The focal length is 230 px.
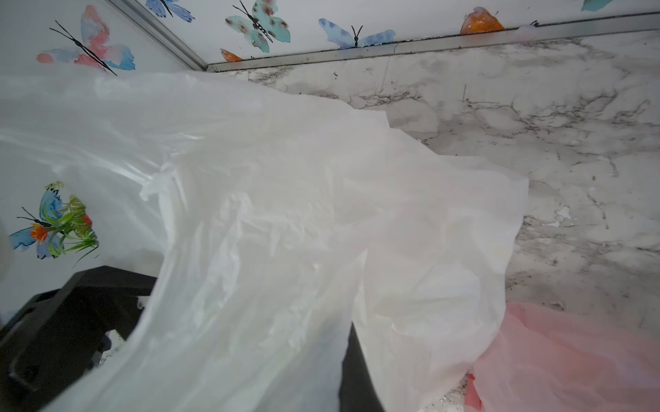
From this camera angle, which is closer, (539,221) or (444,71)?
(539,221)

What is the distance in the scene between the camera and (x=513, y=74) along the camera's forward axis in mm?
308

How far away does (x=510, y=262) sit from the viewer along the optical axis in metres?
0.265

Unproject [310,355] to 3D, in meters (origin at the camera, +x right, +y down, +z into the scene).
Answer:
(-0.010, 0.064, 0.105)

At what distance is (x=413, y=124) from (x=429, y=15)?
0.161 metres

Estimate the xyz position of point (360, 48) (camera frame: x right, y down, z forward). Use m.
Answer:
(0.054, -0.273, 0.431)

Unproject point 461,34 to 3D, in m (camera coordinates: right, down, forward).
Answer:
(0.207, -0.252, 0.366)

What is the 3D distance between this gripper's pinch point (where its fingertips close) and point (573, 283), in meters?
0.292

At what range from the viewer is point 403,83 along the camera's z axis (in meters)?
0.369

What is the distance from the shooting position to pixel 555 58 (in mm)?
292

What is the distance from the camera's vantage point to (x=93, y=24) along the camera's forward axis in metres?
0.466

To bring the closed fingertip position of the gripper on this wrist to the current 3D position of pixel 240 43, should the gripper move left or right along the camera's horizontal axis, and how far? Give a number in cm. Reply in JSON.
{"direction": "left", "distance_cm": 21.1}

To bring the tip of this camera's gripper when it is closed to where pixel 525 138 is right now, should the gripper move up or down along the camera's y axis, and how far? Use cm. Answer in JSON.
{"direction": "up", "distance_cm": 12.7}

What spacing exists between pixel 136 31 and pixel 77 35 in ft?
0.349

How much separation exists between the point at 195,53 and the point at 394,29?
51.8 centimetres

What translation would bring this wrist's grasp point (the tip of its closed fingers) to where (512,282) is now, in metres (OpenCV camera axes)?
(0.203, 0.031, 0.166)

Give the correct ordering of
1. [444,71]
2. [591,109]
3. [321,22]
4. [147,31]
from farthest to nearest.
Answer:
[147,31]
[321,22]
[444,71]
[591,109]

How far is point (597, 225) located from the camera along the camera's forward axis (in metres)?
0.243

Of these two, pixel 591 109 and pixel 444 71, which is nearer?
pixel 591 109

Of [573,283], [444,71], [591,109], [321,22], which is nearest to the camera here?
[573,283]

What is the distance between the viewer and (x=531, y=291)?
0.252 m

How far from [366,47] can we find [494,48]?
0.671ft

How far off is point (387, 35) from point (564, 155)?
31.7 cm

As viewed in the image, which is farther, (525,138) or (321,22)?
(321,22)

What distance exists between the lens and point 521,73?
0.999 ft

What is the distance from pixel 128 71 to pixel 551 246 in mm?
825

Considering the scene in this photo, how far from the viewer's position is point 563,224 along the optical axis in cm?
25.4
